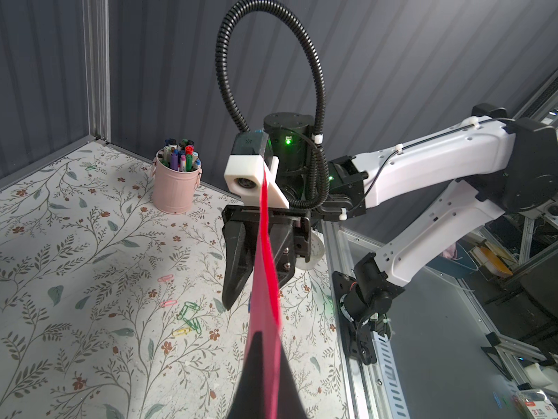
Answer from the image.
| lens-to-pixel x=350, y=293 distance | 538 mm |
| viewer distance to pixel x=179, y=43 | 547 mm |
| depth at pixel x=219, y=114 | 632 mm |
